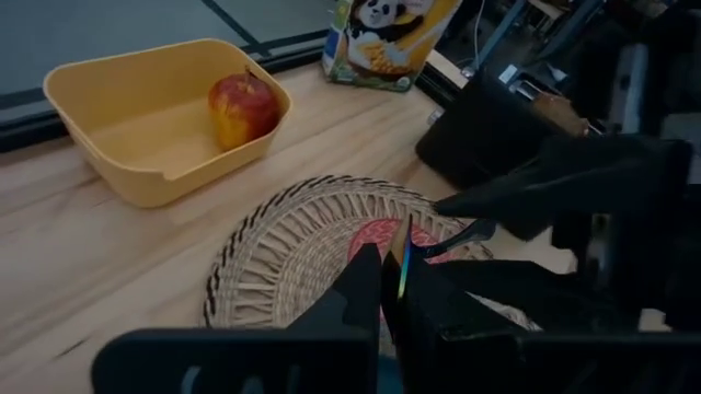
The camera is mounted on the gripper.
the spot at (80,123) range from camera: 0.345m.
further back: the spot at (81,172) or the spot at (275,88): The spot at (275,88).
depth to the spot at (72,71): 0.315m.
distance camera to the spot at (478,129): 0.489m.
